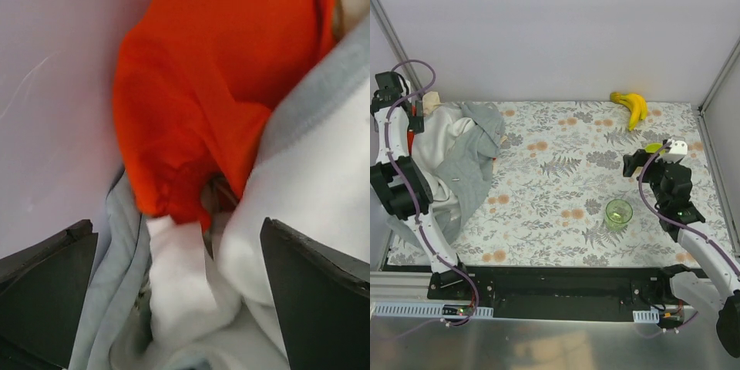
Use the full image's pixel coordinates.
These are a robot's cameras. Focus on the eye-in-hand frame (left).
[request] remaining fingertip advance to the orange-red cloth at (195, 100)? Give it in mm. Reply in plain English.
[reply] The approach depth from the fingertips to the orange-red cloth at (195, 100) is about 73 mm.
